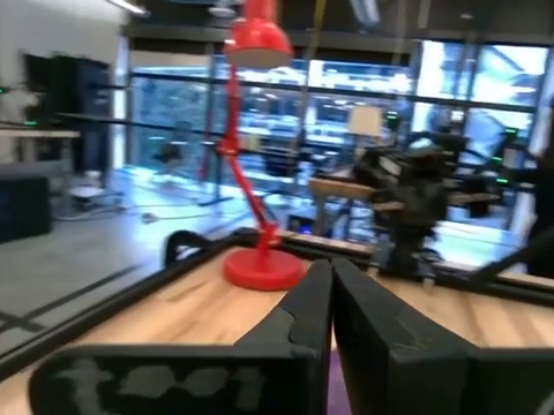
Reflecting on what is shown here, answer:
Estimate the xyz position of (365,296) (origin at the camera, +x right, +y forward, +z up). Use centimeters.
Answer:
(1.9, 7.9, -1.9)

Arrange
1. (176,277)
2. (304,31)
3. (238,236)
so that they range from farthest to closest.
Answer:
(304,31)
(238,236)
(176,277)

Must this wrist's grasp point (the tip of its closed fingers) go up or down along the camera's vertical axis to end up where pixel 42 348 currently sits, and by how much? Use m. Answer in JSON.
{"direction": "down", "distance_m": 0.130}

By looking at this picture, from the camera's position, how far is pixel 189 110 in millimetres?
5018

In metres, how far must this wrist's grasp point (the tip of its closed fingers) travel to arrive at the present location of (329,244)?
0.748

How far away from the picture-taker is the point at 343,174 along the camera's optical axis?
7.718ft

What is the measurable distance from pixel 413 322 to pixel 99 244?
3493 mm

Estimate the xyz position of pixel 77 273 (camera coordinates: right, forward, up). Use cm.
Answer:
(-136.0, 263.2, -45.6)

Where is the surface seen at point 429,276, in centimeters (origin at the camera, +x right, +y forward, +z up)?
(29.4, 69.8, -13.2)

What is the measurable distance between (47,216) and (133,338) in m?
3.432

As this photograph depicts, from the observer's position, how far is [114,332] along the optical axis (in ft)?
1.520

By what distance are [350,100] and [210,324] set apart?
13.051ft

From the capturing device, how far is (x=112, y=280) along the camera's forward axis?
255.9 centimetres

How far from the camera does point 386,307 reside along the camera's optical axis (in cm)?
7.3

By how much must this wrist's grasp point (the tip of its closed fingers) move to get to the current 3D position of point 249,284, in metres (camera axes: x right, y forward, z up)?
(-0.061, 0.512, -0.107)

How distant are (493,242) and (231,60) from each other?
348.2cm

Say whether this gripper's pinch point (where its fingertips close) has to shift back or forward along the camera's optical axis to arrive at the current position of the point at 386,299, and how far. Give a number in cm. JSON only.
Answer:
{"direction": "back", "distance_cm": 3.1}

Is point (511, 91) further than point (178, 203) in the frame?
No

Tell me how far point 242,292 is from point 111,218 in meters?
3.788

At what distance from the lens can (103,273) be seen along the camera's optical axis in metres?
2.666

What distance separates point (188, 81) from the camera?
4953 mm

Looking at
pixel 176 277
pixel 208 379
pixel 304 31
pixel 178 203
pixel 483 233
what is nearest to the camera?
pixel 208 379

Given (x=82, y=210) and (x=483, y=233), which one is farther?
(x=82, y=210)

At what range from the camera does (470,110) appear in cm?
378.8

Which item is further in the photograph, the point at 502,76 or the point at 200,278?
the point at 502,76

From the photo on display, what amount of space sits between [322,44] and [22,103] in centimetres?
308.1

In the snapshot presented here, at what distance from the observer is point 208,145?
5.040 m
